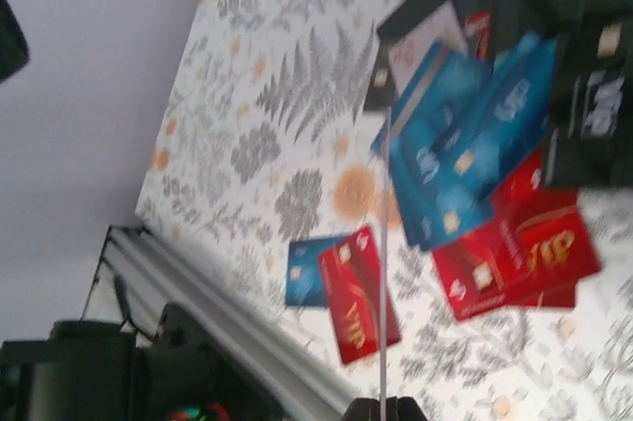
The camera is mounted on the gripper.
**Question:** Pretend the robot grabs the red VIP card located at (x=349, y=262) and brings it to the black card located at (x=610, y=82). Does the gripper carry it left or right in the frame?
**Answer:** Right.

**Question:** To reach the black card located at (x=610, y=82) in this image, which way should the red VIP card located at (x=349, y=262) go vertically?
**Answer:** Up.

